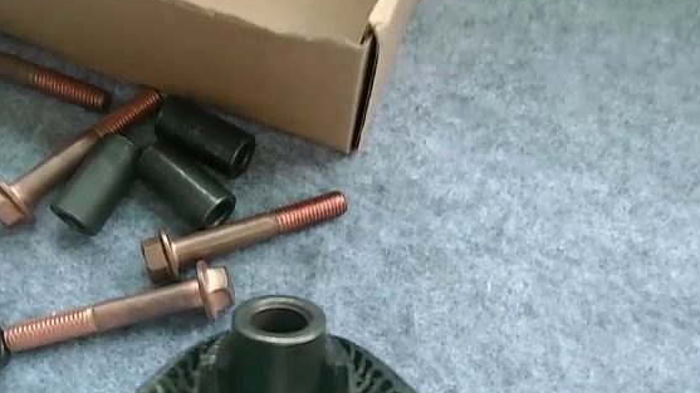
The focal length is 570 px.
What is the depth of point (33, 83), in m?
0.220
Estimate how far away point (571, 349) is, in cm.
20.1
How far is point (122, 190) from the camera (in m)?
0.205
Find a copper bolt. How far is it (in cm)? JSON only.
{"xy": [166, 256], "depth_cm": 18.9}
